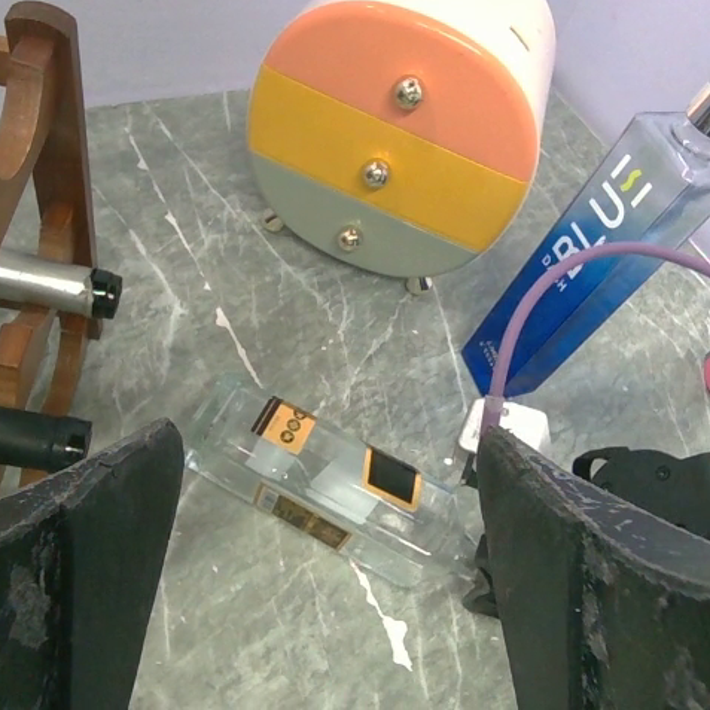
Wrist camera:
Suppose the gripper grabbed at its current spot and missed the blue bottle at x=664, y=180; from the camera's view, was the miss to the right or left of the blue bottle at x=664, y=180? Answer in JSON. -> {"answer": "left"}
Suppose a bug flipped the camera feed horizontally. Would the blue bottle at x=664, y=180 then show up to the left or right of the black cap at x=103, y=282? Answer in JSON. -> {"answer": "left"}
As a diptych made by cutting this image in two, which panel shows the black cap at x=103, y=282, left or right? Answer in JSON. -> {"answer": "left"}
